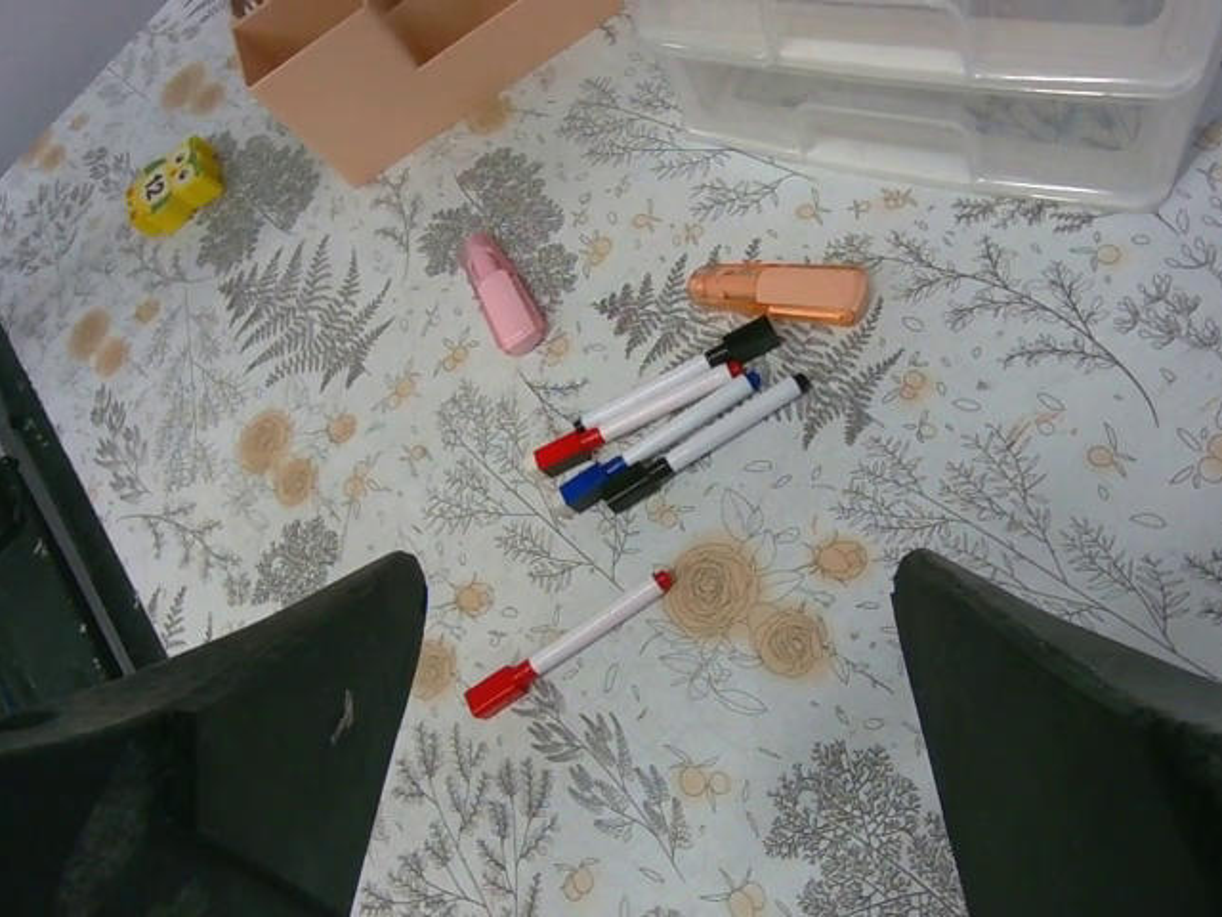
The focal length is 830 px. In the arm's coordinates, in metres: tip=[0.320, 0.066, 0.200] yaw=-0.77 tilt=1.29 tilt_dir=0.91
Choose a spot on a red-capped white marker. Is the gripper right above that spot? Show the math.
Red-capped white marker: at (505, 686)
Going straight down, the gripper lands at: (842, 696)
Error right in the picture ≈ -0.143 m
Error up in the picture ≈ 0.009 m
Picture right, in the arm's axes = (cos(yaw), sin(yaw)) = (cos(-0.77), sin(-0.77)) = (0.718, -0.696)
Picture up, in the arm's axes = (-sin(yaw), cos(yaw)) = (0.696, 0.718)
Move = error right × picture right + error up × picture up = -0.143 × (0.718, -0.696) + 0.009 × (0.696, 0.718) = (-0.096, 0.106) m
New position = tip + move = (0.320, 0.066) + (-0.096, 0.106) = (0.224, 0.172) m
Distance to move = √((-0.096)² + 0.106²) = 0.143 m
Lined up (within 0.02 m)? 0.143 ≥ 0.02, so no
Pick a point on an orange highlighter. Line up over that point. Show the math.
Orange highlighter: at (781, 291)
Going straight down, the gripper lands at: (842, 696)
Error right in the picture ≈ -0.009 m
Error up in the picture ≈ 0.176 m
Picture right, in the arm's axes = (cos(yaw), sin(yaw)) = (cos(-0.77), sin(-0.77)) = (0.718, -0.696)
Picture up, in the arm's axes = (-sin(yaw), cos(yaw)) = (0.696, 0.718)
Move = error right × picture right + error up × picture up = -0.009 × (0.718, -0.696) + 0.176 × (0.696, 0.718) = (0.116, 0.133) m
New position = tip + move = (0.320, 0.066) + (0.116, 0.133) = (0.436, 0.199) m
Distance to move = √(0.116² + 0.133²) = 0.176 m
Lined up to begin with (within 0.02 m)? 0.176 ≥ 0.02, so no
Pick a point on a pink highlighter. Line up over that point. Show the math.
Pink highlighter: at (510, 314)
Going straight down, the gripper lands at: (842, 696)
Error right in the picture ≈ -0.150 m
Error up in the picture ≈ 0.197 m
Picture right, in the arm's axes = (cos(yaw), sin(yaw)) = (cos(-0.77), sin(-0.77)) = (0.718, -0.696)
Picture up, in the arm's axes = (-sin(yaw), cos(yaw)) = (0.696, 0.718)
Move = error right × picture right + error up × picture up = -0.150 × (0.718, -0.696) + 0.197 × (0.696, 0.718) = (0.029, 0.246) m
New position = tip + move = (0.320, 0.066) + (0.029, 0.246) = (0.349, 0.312) m
Distance to move = √(0.029² + 0.246²) = 0.248 m
Lined up to begin with (within 0.02 m)? 0.248 ≥ 0.02, so no
